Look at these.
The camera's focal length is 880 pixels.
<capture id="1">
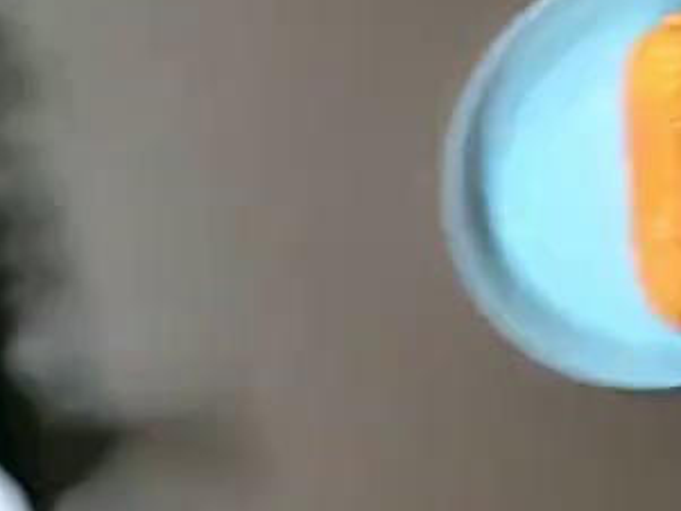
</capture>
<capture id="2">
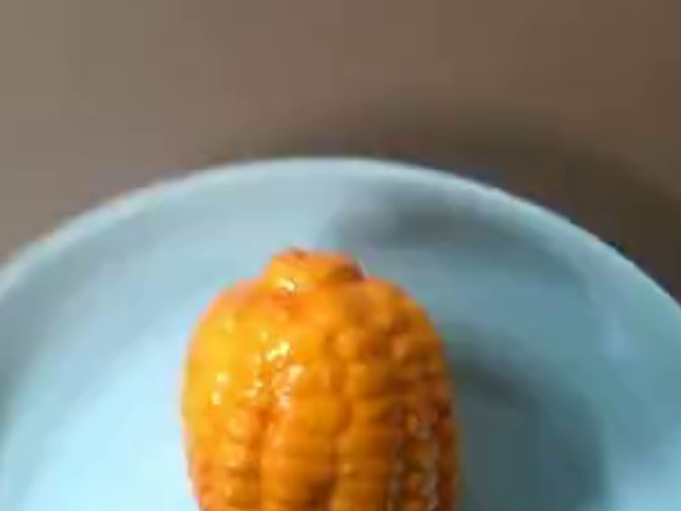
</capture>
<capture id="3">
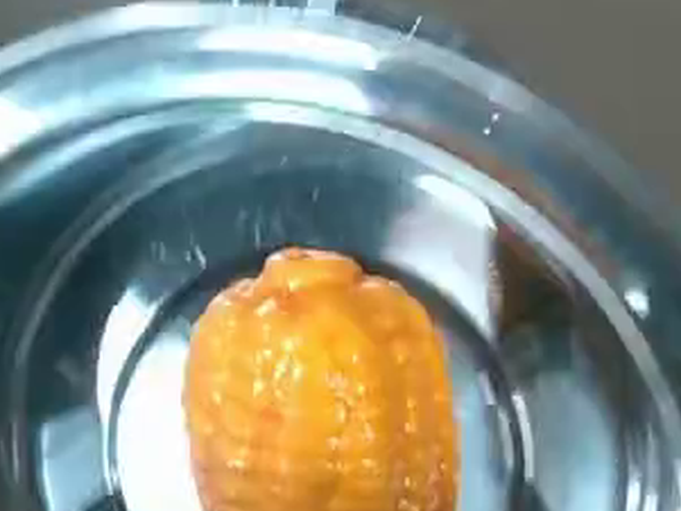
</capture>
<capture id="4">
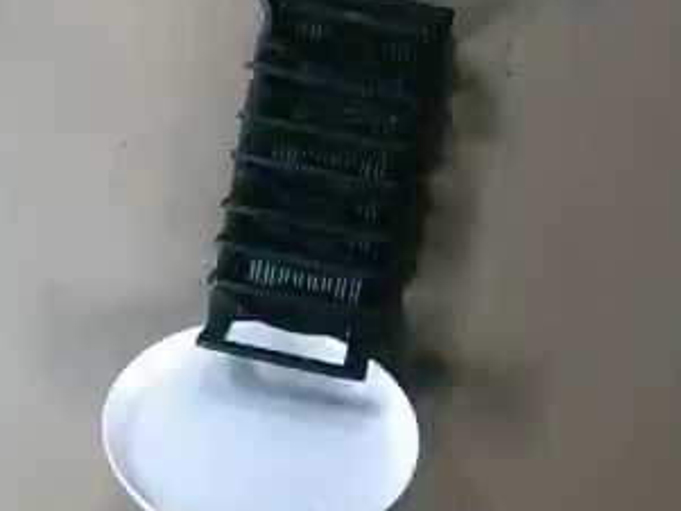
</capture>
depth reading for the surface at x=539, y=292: 590 mm
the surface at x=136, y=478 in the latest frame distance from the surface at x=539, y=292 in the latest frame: 287 mm
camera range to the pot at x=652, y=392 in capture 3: 161 mm
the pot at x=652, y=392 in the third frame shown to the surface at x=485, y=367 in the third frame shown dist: 53 mm
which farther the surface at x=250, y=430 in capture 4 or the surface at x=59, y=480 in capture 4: The surface at x=59, y=480 in capture 4
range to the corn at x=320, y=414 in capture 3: 125 mm
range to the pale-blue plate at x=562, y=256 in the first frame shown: 390 mm
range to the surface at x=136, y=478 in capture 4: 476 mm
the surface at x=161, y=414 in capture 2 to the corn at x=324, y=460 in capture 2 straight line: 70 mm
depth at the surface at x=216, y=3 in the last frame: 583 mm
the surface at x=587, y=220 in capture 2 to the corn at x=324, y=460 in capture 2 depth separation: 55 mm
